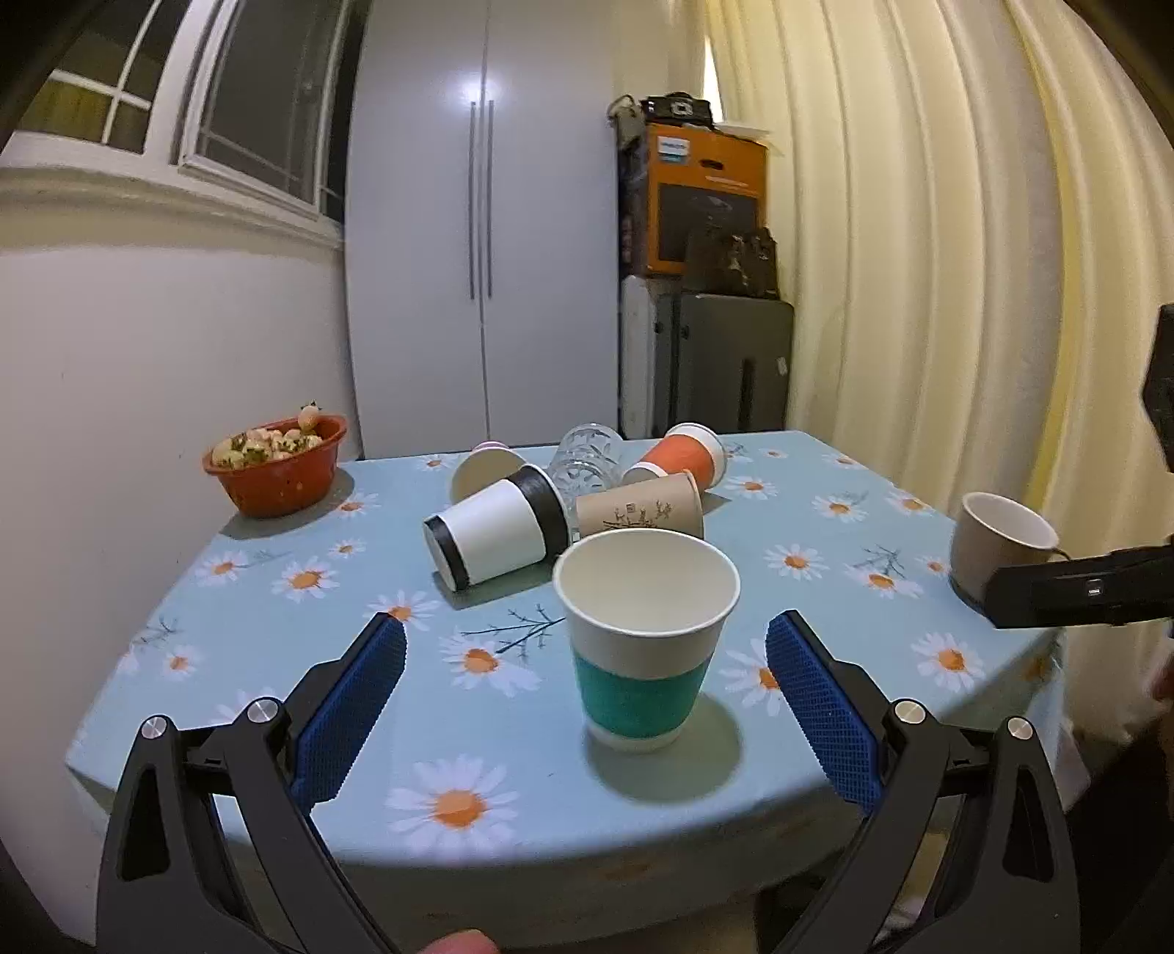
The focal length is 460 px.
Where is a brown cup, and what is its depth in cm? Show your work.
Position in the image: (666, 501)
Edge pixels: (575, 504), (701, 504)
Apparent size = 701 - 575 = 126 px
Physical size ≈ 9.0 cm
Distance = focal length · physical size / apparent size = 460 · 9.0 / 126 = 32.9 cm
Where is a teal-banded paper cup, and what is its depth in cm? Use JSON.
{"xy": [650, 601], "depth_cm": 20.5}
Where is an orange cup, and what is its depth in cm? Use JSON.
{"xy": [690, 448], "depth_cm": 41.3}
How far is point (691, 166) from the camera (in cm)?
116.0
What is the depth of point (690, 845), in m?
0.16
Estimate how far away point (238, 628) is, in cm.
24.9
